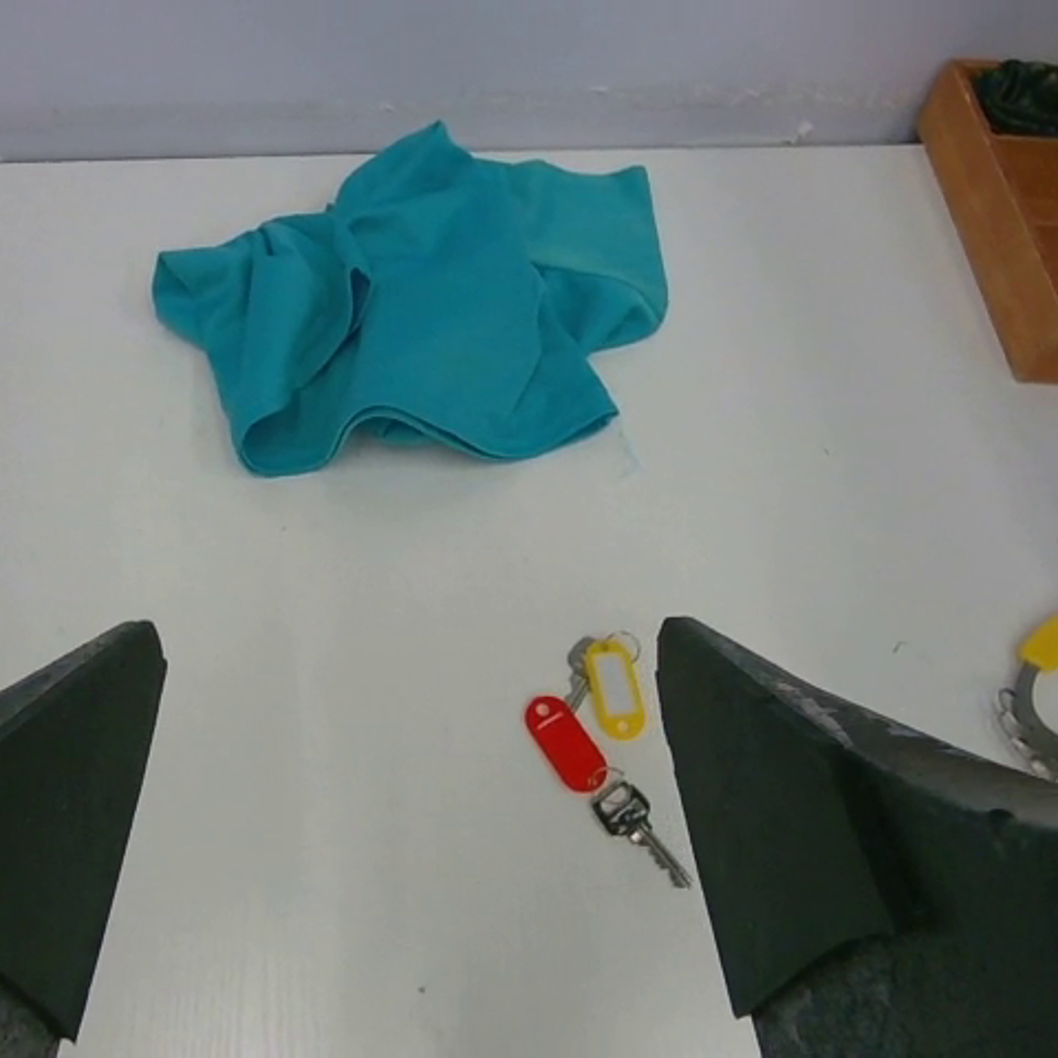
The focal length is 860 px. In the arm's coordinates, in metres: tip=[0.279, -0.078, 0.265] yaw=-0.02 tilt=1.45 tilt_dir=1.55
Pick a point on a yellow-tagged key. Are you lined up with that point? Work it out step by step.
Yellow-tagged key: pixel (613, 682)
Spot straight below the gripper: (384, 894)
Offset right in the image ≈ 0.107 m
Offset up in the image ≈ 0.093 m
Image right, in the arm's axes = (cos(yaw), sin(yaw)) = (cos(-0.02), sin(-0.02)) = (1.000, -0.020)
Image up, in the arm's axes = (-sin(yaw), cos(yaw)) = (0.020, 1.000)
Move = offset right × image right + offset up × image up = 0.107 × (1.000, -0.020) + 0.093 × (0.020, 1.000) = (0.109, 0.091) m
New position = tip + move = (0.279, -0.078) + (0.109, 0.091) = (0.388, 0.013) m
Length of the move = √(0.109² + 0.091²) = 0.142 m
Lined up (within 0.02 m)? 0.142 ≥ 0.02, so no
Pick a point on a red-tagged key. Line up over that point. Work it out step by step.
Red-tagged key: pixel (554, 726)
Spot straight below the gripper: (384, 894)
Offset right in the image ≈ 0.077 m
Offset up in the image ≈ 0.072 m
Image right, in the arm's axes = (cos(yaw), sin(yaw)) = (cos(-0.02), sin(-0.02)) = (1.000, -0.020)
Image up, in the arm's axes = (-sin(yaw), cos(yaw)) = (0.020, 1.000)
Move = offset right × image right + offset up × image up = 0.077 × (1.000, -0.020) + 0.072 × (0.020, 1.000) = (0.078, 0.070) m
New position = tip + move = (0.279, -0.078) + (0.078, 0.070) = (0.357, -0.008) m
Length of the move = √(0.078² + 0.070²) = 0.105 m
Lined up before the move (within 0.02 m)? 0.105 ≥ 0.02, so no
